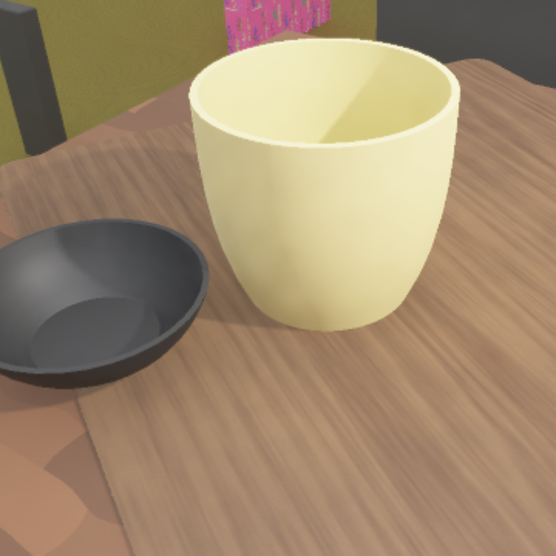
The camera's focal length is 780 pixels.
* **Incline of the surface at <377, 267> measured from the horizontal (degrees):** 80
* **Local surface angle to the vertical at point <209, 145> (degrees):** 1
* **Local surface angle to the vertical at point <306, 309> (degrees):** 18
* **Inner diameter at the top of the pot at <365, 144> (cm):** 11.7
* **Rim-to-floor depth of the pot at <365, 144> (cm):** 10.5
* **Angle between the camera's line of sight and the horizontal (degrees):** 37
